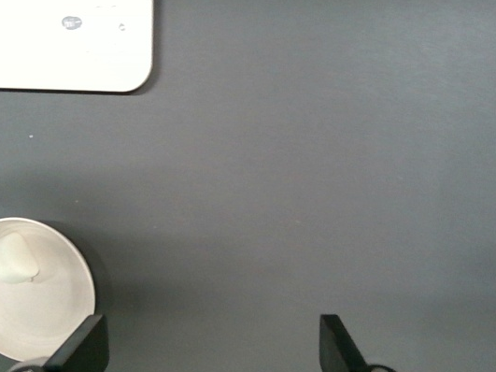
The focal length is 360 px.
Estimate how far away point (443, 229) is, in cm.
41.2
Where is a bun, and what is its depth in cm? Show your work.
Pixel: (11, 258)
Opposite edges: (0, 239), (21, 283)
Size in the image = √((21 - 0)² + (283 - 239)²) = 49 px
Actual size ≈ 6.5 cm
Distance = focal length · actual size / size in the image = 360 · 6.5 / 49 = 47.8 cm
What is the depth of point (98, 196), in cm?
46.3
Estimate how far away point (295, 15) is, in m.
0.398
